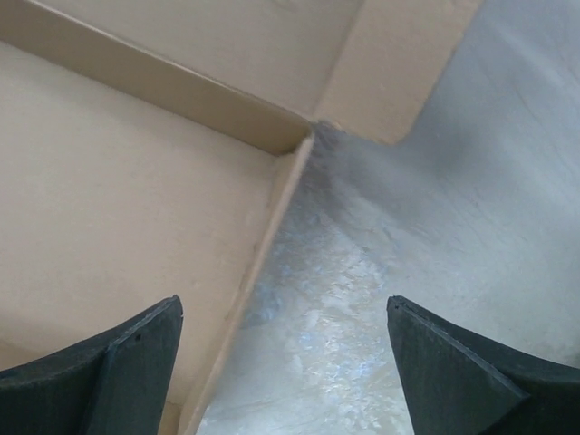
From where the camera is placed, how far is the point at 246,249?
0.267 m

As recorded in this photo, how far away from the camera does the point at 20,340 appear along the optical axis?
0.838ft

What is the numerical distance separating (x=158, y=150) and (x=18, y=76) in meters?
0.112

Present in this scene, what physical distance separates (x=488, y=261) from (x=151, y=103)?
0.260m

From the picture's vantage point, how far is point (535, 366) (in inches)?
2.93

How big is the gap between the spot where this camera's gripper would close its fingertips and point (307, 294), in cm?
12.0

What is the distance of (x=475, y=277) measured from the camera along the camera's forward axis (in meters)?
0.266

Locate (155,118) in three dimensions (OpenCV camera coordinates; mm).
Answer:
(-95, -70, 279)

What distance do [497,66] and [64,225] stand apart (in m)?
0.327

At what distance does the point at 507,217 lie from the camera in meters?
0.271

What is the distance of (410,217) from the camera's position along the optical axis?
0.271 meters

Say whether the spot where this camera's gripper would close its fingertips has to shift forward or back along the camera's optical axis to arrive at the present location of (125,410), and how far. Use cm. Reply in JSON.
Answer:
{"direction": "back", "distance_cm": 5.4}

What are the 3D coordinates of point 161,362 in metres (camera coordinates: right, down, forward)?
(-0.040, 0.045, 0.120)

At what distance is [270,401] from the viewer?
0.255 metres

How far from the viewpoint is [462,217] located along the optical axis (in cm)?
27.1

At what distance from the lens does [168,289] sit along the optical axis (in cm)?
26.3

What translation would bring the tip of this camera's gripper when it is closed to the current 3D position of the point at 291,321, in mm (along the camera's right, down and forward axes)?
(3, 41, 114)

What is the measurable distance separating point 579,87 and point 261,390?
1.019ft

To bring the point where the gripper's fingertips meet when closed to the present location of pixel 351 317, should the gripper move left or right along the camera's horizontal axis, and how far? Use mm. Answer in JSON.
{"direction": "right", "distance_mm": 43}

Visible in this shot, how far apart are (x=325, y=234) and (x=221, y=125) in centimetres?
10.2

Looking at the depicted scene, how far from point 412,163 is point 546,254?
11.0cm

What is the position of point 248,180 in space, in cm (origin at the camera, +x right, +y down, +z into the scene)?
(-2.8, -2.5, 27.3)

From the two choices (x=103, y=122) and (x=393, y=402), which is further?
(x=103, y=122)

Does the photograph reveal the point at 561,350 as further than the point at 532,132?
No
